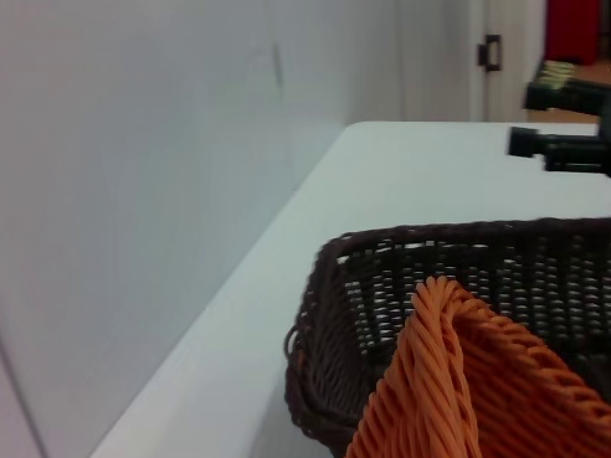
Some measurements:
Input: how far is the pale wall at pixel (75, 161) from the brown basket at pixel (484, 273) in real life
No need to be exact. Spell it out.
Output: Three hundred twenty-one millimetres.
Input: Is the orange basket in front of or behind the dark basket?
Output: In front of it.
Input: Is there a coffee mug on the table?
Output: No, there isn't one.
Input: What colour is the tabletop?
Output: White.
